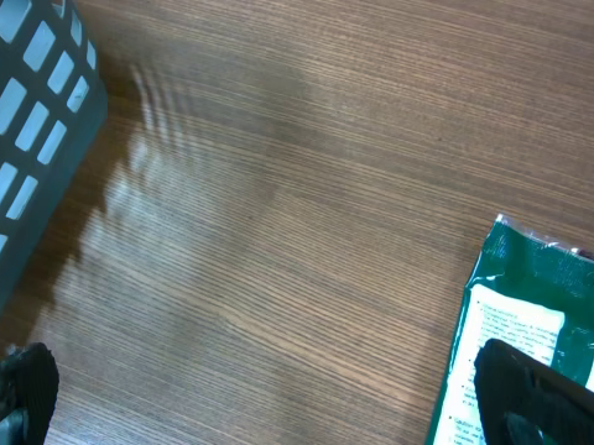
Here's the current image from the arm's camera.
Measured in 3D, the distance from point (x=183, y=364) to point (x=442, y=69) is 27.1 centimetres.
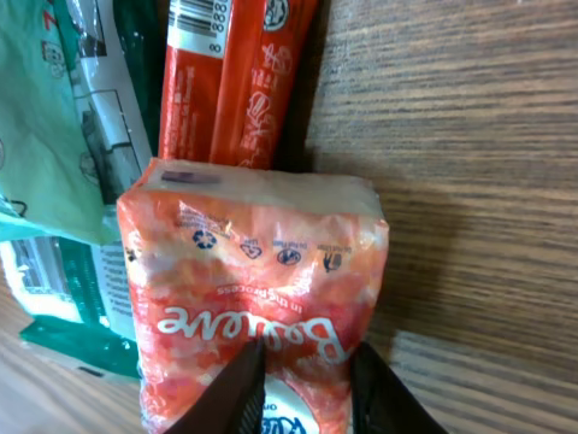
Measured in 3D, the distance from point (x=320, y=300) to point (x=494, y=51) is 5.9 centimetres.
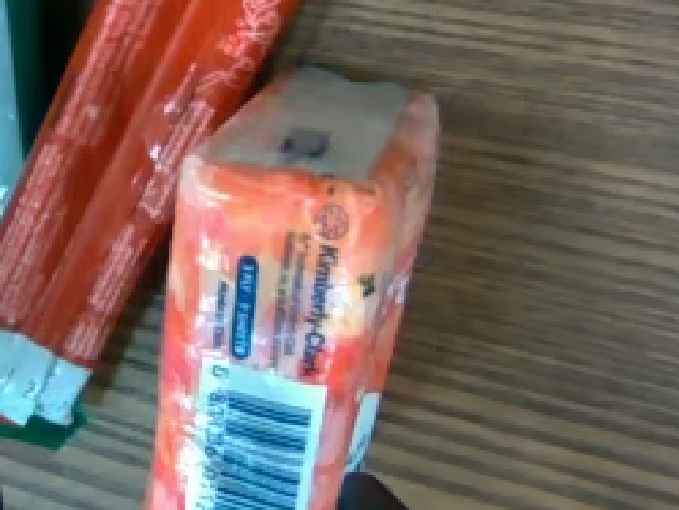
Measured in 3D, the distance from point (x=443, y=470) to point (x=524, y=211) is 5.4 centimetres.
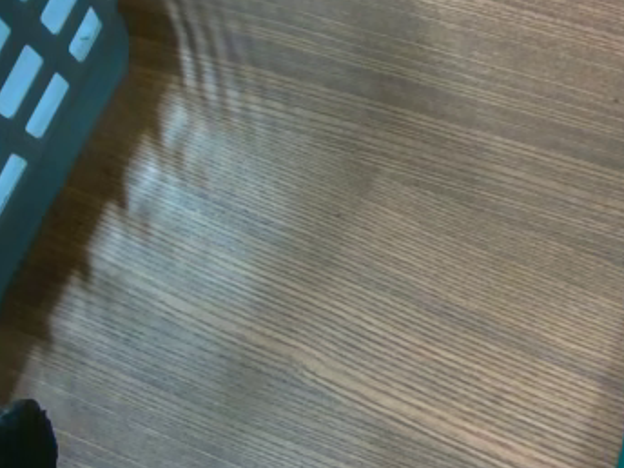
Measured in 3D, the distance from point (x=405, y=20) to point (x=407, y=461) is 20.7 centimetres.
